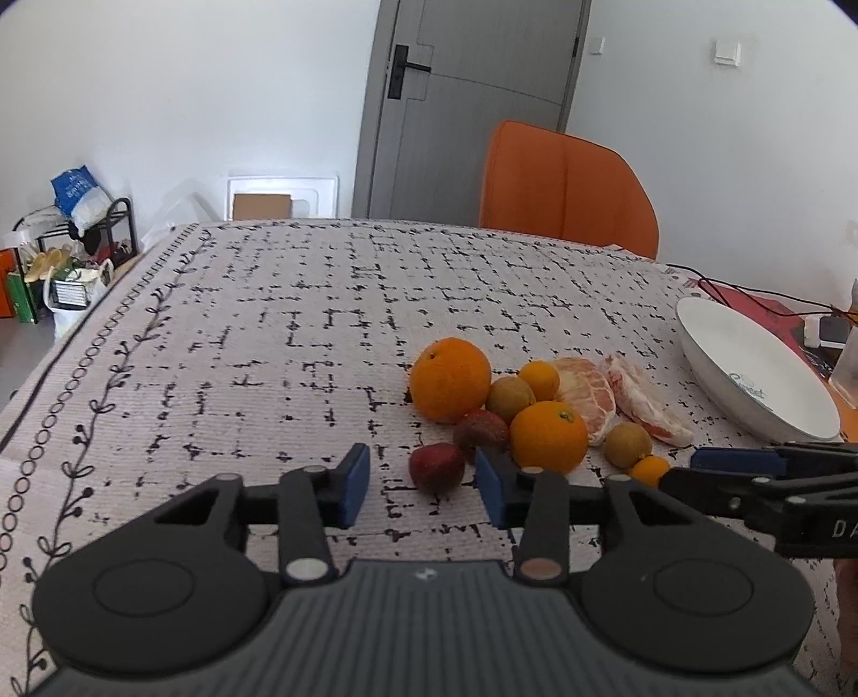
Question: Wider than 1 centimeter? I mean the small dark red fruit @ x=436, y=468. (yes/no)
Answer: yes

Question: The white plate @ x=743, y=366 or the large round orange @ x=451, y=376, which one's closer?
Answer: large round orange

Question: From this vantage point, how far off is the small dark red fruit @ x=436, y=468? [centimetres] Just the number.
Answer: 15.9

